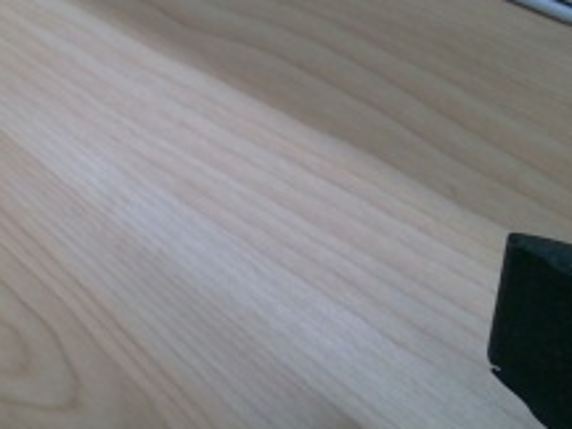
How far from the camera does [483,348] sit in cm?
14.2

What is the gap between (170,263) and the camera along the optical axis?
0.459 feet

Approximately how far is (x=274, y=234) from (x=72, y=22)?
100 mm

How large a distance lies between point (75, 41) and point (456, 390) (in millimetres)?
146

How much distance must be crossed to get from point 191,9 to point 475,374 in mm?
139

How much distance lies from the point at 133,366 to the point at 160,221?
39 mm

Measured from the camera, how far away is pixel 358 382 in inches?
5.21

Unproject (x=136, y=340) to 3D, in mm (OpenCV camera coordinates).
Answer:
(-34, 29, 128)

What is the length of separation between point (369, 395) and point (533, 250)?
0.059 metres

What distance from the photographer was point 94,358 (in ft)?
0.406

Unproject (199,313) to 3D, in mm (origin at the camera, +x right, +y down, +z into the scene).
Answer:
(-20, 23, 134)

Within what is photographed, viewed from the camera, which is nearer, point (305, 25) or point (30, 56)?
point (30, 56)

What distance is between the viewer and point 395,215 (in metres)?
0.159

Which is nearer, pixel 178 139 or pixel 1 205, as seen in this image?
pixel 1 205

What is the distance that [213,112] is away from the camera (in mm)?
169

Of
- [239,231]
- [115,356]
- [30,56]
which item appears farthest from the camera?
[30,56]

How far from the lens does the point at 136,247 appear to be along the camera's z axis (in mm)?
141

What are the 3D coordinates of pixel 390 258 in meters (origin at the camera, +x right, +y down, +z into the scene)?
(0.025, 0.011, 0.152)

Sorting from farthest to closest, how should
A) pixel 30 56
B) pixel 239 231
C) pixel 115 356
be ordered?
pixel 30 56, pixel 239 231, pixel 115 356

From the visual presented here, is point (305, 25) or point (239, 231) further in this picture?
point (305, 25)

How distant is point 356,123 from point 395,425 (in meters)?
0.085

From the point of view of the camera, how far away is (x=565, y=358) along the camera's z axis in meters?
0.083

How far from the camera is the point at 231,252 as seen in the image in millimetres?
145
